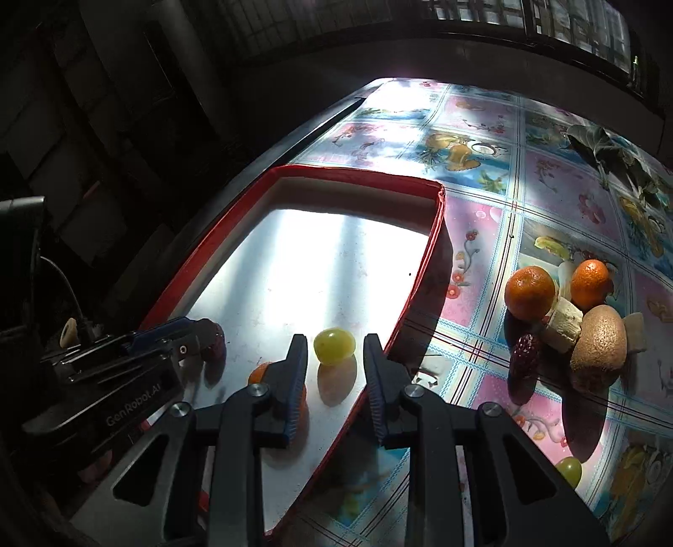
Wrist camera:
Please give distance of the red-rimmed tray near [420, 267] from the green grape near [334, 346]. Roughly is fine. Around 7 cm.
Let me know the depth of the green grape. Roughly is fine. Around 15 cm.
Does the green grape fit in 6 cm of space side to side? Reply YES or NO. YES.
If you stretched a string from the dark red date near [214, 342] straight to the counter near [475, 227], how long would it be? Roughly is fine. Around 23 cm.
